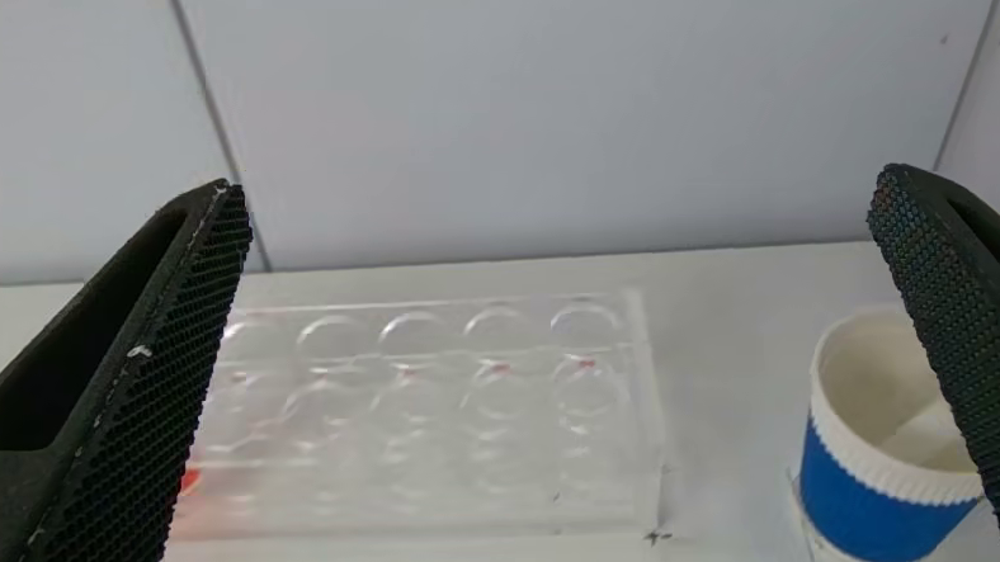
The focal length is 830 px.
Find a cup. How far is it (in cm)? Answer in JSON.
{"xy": [887, 467], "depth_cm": 28.2}
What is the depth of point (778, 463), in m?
0.380
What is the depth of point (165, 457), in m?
0.094
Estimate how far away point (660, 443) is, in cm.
38.7
